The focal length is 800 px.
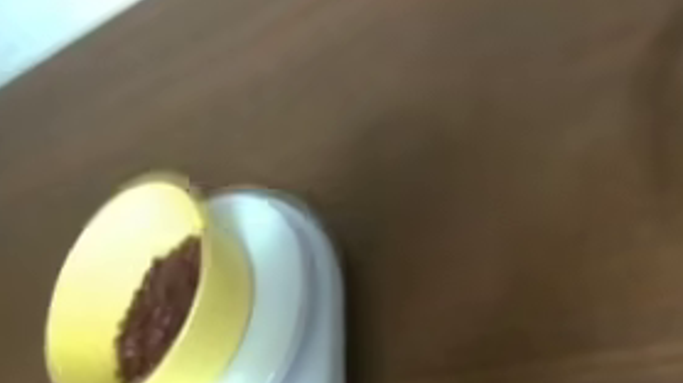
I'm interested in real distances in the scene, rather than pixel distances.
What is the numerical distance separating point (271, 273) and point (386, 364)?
0.075m

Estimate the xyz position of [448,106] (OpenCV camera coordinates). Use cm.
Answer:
(5.9, -4.6, 44.2)

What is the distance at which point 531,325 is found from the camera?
0.353 metres

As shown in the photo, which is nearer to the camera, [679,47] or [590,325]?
[590,325]

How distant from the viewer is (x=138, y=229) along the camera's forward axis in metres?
0.445

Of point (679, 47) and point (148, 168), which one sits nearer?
point (679, 47)

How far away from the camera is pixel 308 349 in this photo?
392mm

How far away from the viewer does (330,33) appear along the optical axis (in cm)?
53.2

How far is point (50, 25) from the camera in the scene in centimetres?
73.8

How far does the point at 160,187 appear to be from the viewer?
41.7 cm

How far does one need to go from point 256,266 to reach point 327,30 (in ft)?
0.621

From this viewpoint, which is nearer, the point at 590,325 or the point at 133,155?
the point at 590,325

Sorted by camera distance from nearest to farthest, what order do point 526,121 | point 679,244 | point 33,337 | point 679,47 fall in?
1. point 679,244
2. point 679,47
3. point 526,121
4. point 33,337

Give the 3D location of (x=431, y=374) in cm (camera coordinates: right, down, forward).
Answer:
(4.3, 8.7, 37.3)

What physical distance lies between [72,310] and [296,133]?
0.171m

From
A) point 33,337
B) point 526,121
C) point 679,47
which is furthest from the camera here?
point 33,337

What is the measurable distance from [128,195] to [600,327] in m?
0.250

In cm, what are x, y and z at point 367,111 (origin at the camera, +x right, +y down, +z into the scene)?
(1.6, -4.6, 48.0)

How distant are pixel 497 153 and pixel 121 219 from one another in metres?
0.205

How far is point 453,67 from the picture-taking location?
0.453 m

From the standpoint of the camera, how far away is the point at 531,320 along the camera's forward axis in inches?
13.93

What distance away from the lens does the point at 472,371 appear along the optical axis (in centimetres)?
36.0

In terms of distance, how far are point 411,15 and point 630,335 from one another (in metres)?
0.249
